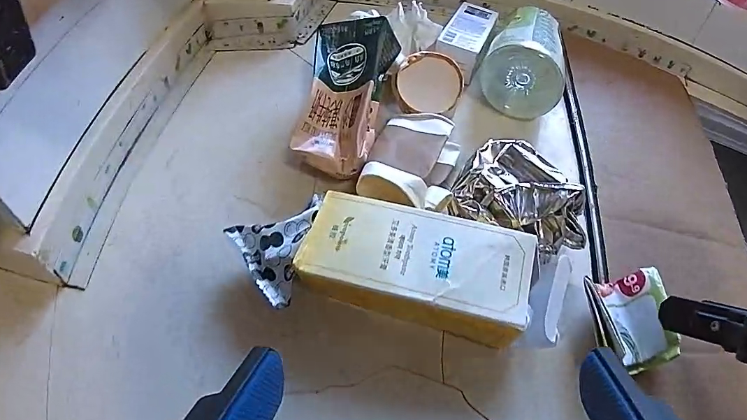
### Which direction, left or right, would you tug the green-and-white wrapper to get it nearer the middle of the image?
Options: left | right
left

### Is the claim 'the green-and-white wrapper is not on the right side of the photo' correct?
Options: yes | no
no

